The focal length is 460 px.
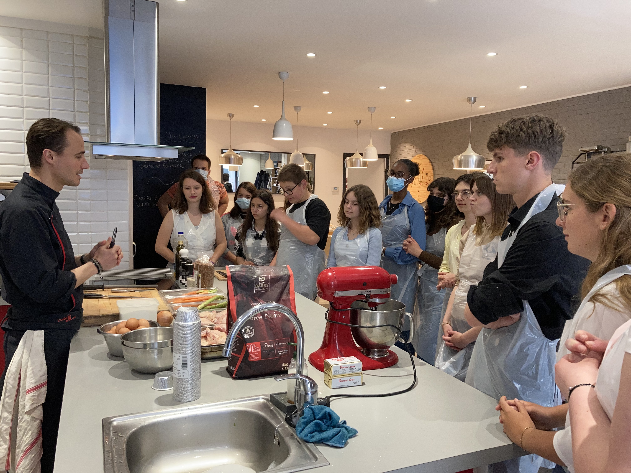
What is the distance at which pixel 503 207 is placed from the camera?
2.28 metres

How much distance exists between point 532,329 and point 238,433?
39.9 inches

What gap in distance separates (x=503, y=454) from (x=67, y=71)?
3800mm

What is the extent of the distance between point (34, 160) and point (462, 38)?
346 centimetres

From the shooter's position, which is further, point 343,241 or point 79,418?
point 343,241

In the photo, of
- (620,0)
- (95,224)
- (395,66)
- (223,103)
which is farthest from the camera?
(223,103)

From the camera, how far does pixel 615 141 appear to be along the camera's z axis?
5625 mm

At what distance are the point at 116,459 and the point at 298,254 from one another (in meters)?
2.59

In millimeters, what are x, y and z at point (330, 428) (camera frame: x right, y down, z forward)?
(37, 476, 1132)

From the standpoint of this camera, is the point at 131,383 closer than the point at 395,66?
Yes

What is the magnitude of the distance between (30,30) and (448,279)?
3521 mm

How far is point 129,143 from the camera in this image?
3184 millimetres

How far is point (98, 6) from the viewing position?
3229 millimetres

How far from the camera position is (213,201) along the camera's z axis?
11.9 feet

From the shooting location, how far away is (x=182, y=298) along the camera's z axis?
233 centimetres

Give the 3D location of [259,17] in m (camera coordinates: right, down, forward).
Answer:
(-0.43, -1.69, 3.54)

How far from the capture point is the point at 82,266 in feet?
6.00

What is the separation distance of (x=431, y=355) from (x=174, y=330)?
8.39 feet

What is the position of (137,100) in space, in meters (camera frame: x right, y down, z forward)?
(-1.24, -0.95, 3.20)

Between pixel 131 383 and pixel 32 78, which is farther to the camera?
pixel 32 78

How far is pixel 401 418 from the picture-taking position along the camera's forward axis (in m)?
1.26

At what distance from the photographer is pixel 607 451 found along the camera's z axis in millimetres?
762

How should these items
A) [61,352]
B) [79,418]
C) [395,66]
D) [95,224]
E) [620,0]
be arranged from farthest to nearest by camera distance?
[395,66] > [95,224] > [620,0] > [61,352] > [79,418]
